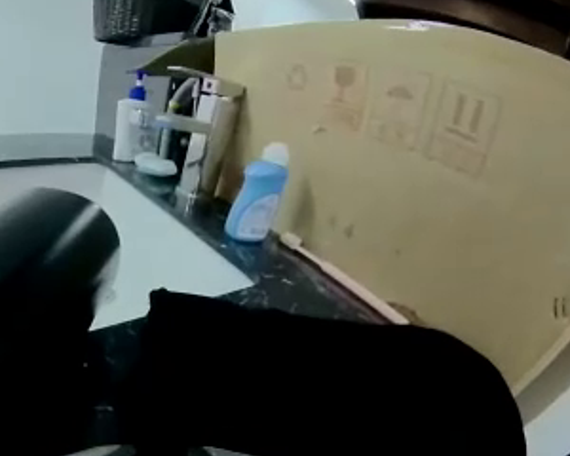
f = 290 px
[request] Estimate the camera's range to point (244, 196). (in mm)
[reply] 332 mm
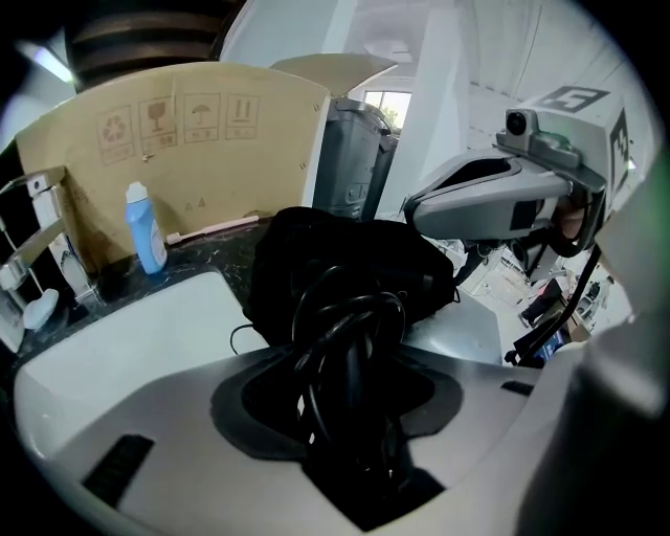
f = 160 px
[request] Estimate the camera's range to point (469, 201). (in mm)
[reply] 65 mm
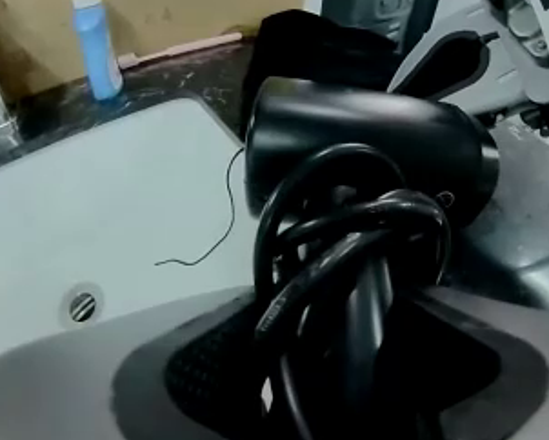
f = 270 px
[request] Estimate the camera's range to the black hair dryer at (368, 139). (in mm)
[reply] 110 mm
